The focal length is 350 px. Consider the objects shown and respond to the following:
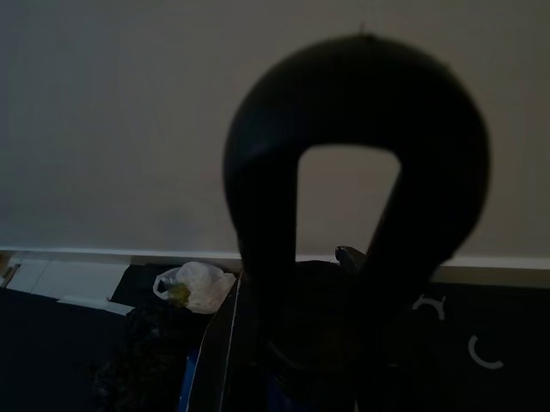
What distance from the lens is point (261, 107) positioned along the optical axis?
0.04 metres

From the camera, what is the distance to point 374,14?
29.9 centimetres

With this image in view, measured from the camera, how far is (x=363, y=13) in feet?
0.98

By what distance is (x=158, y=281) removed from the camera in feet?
3.12

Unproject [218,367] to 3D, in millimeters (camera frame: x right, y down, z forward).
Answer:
(-10, 30, 62)

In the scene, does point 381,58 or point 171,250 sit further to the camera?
point 171,250

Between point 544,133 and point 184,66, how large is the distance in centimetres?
39.3

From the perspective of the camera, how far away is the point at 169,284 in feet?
2.97

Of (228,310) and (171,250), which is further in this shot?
(171,250)

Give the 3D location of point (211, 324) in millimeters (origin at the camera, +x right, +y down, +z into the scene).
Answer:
(-13, 25, 72)

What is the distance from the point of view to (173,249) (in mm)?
950

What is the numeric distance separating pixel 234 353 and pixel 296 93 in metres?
0.05

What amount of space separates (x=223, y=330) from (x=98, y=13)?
1.349 feet

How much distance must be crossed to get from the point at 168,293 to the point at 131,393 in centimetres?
23.8

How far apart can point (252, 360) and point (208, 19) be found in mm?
353

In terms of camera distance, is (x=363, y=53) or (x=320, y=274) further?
(x=320, y=274)

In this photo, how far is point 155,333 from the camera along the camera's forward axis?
0.79m

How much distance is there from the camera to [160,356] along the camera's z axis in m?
0.81

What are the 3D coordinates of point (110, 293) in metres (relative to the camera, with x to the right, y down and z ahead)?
(-0.530, 0.297, 1.135)

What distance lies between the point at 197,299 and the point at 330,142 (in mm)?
869

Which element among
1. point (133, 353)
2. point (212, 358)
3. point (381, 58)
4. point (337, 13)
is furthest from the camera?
point (133, 353)

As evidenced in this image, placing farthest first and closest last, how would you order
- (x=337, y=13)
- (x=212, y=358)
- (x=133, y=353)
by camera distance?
(x=133, y=353) → (x=337, y=13) → (x=212, y=358)

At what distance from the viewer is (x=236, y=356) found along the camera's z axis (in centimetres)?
6.3
